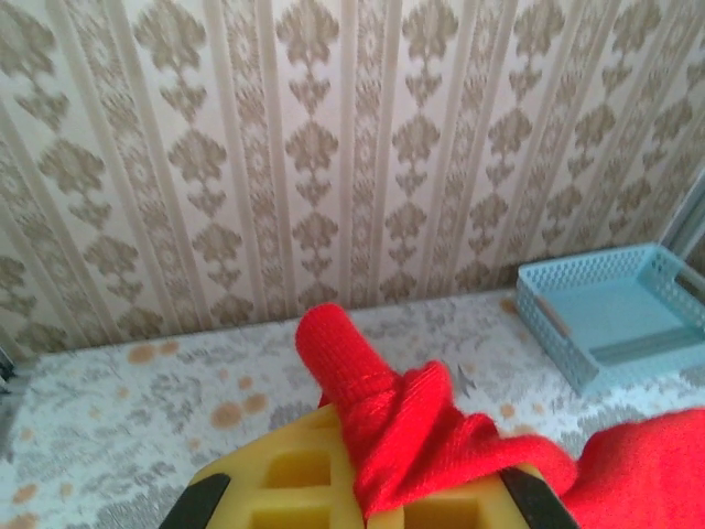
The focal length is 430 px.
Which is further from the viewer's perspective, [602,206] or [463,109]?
[602,206]

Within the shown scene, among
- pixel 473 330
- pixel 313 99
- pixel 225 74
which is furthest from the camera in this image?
pixel 473 330

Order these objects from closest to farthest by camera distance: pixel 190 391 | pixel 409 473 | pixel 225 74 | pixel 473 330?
1. pixel 409 473
2. pixel 225 74
3. pixel 190 391
4. pixel 473 330

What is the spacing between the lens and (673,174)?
73.7 centimetres

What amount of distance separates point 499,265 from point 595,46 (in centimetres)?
36.8

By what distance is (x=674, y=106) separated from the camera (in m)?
0.64

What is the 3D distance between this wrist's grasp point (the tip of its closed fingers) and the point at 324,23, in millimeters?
474

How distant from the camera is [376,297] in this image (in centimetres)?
75.9

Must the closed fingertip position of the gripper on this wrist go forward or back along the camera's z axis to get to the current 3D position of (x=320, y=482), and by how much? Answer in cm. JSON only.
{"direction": "back", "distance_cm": 2.1}

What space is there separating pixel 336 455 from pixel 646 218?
0.92m

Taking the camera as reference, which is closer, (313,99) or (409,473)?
(409,473)

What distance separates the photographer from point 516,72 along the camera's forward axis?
1.801 feet

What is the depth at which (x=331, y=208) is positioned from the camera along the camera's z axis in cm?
61.9

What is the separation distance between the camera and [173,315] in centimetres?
67.9

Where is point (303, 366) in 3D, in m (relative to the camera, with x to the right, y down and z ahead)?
(-0.080, 0.153, 0.648)

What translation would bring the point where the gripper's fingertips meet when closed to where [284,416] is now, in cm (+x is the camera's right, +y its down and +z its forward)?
(-10.0, 17.2, 49.1)

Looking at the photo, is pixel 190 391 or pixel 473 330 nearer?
pixel 190 391

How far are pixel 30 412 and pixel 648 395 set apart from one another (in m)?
0.87

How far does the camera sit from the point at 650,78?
602mm

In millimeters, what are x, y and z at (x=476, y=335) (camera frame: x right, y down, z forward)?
(197, 115, 703)

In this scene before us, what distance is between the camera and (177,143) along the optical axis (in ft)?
1.67

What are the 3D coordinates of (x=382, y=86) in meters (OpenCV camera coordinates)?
(0.032, -0.218, 0.522)

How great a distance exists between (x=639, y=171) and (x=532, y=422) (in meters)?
0.46

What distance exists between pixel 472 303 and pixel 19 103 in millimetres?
682

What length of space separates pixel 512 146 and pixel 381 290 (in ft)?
1.02

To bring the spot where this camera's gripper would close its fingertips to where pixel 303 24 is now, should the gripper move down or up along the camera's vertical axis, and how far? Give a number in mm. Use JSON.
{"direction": "up", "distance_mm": 293}

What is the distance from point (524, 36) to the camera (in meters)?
0.52
